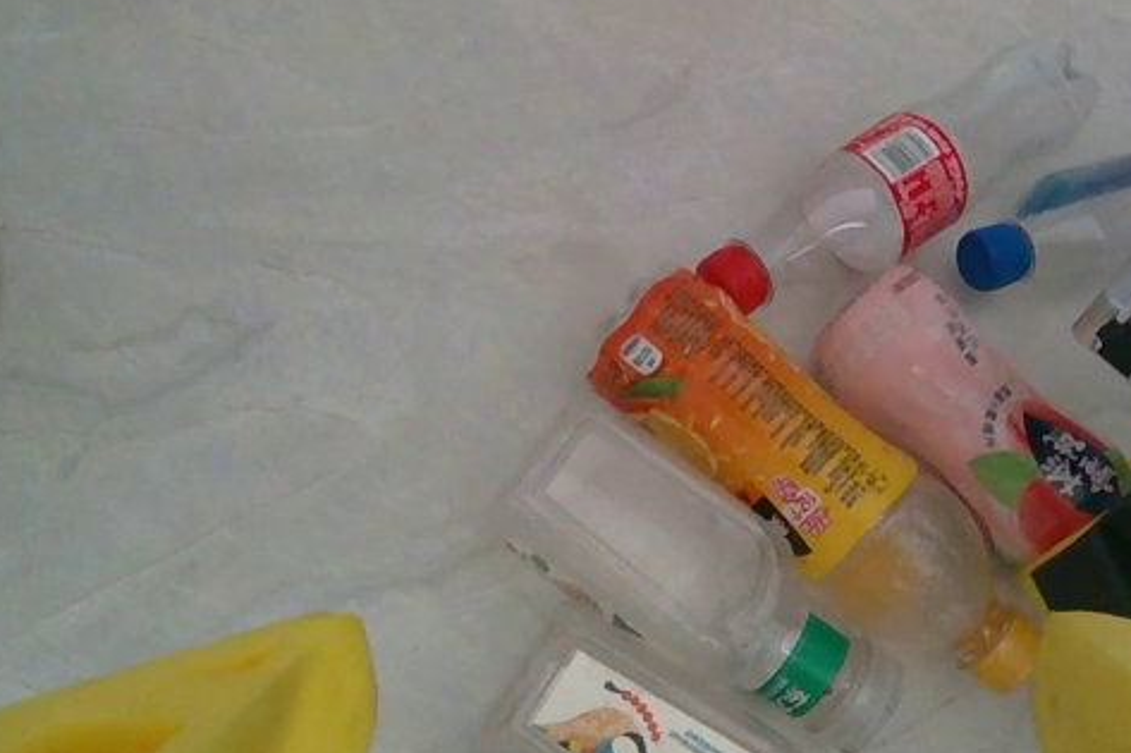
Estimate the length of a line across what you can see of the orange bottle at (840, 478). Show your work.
Actual span: about 5.0 cm
Opposite edges: (787, 538), (877, 438)
Span in pixels = sqrt((877 - 787)^2 + (538 - 438)^2) = 135 px
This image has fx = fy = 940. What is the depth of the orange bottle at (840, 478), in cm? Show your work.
Depth = focal length * actual span / span in pixels = 940 * 5.0 / 135 = 34.8 cm
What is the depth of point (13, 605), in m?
0.31
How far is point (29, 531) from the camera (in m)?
0.32
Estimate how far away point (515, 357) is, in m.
0.40
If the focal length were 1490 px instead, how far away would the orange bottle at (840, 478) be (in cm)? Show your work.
Depth = focal length * actual span / span in pixels = 1490 * 5.0 / 135 = 55.2 cm
